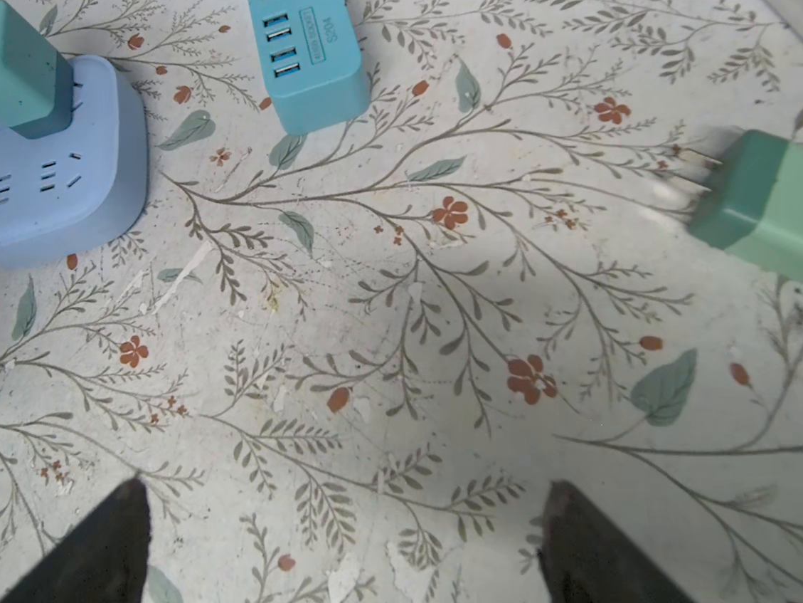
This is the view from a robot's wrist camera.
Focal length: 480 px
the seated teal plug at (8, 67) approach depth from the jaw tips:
0.157m
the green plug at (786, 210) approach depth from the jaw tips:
0.096m
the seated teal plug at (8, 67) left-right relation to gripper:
Left
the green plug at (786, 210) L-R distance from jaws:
0.163m right
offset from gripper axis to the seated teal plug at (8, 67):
0.144m left, 0.054m up
